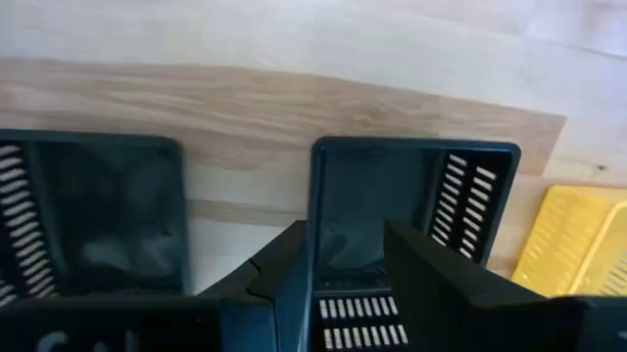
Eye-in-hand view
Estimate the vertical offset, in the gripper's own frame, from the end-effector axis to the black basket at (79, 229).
4.7 centimeters down
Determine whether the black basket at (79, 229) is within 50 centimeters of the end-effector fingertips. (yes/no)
Yes
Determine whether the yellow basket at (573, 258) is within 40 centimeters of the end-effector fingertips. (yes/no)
Yes
